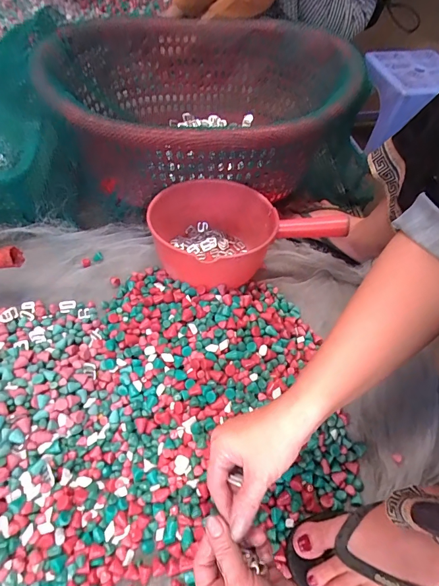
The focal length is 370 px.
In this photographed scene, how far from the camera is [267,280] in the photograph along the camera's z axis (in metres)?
0.59

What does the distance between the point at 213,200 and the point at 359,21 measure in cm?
67.6

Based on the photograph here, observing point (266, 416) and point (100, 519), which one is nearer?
point (266, 416)

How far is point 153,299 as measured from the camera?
530 mm

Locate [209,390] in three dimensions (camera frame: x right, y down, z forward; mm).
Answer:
(-12, 125, 472)

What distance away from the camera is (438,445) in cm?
44.7

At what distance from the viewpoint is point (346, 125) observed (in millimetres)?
588

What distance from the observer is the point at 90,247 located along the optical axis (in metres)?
0.61

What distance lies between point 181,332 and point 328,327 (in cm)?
21.9

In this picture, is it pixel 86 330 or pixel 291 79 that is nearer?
pixel 86 330

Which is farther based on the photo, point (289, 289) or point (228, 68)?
point (228, 68)

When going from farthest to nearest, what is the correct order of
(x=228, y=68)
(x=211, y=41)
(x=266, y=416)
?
(x=228, y=68) → (x=211, y=41) → (x=266, y=416)

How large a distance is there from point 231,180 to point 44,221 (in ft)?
0.98

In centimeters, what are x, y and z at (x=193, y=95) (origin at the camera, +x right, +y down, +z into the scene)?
(-5.8, -43.7, 81.4)

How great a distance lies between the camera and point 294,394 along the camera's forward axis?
12.47 inches

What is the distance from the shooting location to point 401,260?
303 mm

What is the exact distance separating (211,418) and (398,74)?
3.012ft

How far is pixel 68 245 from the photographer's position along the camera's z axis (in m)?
0.60

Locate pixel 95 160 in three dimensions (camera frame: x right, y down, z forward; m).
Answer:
(-0.200, -0.215, 0.596)

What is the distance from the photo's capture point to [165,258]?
0.54 m

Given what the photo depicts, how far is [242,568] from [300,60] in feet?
2.63

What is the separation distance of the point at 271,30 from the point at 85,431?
29.23 inches

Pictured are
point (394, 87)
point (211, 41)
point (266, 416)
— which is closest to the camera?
point (266, 416)
